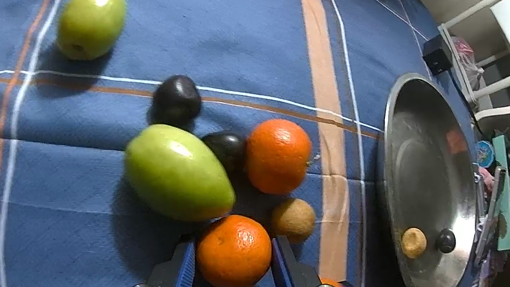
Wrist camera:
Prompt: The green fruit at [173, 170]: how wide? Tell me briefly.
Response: About 4.9 cm across.

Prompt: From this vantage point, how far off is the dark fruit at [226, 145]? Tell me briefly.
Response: Roughly 12.7 cm.

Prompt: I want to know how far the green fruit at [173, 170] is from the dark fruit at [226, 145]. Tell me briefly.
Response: 3.5 cm

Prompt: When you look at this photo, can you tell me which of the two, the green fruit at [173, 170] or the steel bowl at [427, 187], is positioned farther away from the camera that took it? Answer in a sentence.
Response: That's the steel bowl.

